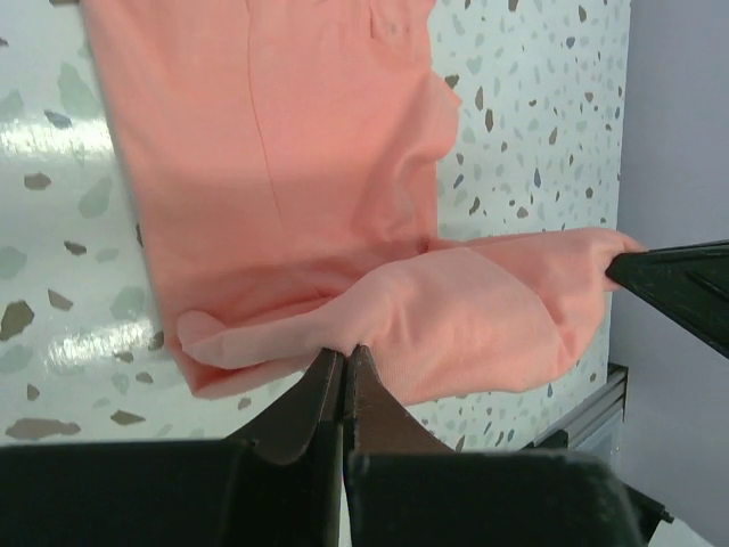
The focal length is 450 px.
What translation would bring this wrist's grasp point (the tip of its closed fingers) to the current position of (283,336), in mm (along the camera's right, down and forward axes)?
(-23, -4, 6)

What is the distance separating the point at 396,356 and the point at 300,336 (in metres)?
0.036

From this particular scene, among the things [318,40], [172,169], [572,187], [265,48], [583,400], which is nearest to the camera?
[172,169]

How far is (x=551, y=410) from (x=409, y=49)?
0.477 meters

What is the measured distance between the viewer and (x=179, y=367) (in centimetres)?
26.1

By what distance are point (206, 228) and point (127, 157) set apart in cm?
5.6

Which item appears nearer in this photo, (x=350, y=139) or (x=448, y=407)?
(x=350, y=139)

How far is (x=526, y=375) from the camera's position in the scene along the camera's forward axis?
20.8 centimetres

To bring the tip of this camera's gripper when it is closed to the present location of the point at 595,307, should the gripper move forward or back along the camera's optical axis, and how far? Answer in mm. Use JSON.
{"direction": "forward", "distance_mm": 80}

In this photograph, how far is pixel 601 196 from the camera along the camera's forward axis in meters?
0.582

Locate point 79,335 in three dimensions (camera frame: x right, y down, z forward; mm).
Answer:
(-155, 31, 233)

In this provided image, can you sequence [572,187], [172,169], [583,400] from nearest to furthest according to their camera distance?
1. [172,169]
2. [572,187]
3. [583,400]

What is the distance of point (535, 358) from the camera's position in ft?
0.685

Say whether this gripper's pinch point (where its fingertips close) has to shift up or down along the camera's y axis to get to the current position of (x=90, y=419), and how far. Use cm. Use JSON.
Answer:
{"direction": "down", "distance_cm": 5.5}

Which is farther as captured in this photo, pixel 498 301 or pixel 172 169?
pixel 172 169

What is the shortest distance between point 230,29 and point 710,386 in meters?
0.739

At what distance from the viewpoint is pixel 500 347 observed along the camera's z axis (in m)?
0.195

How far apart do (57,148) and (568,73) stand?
491mm

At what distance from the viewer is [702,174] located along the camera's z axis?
574 mm

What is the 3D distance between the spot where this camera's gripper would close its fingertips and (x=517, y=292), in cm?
9.2

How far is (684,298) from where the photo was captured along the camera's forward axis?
22.6cm

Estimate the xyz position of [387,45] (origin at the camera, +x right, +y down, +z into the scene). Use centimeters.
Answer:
(1.2, -17.2, 32.8)

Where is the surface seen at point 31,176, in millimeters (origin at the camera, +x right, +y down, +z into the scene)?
(-164, -49, 211)

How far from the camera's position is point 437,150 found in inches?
13.63

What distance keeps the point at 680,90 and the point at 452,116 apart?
1.371 ft

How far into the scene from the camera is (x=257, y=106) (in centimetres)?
27.5

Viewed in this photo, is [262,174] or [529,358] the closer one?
[529,358]
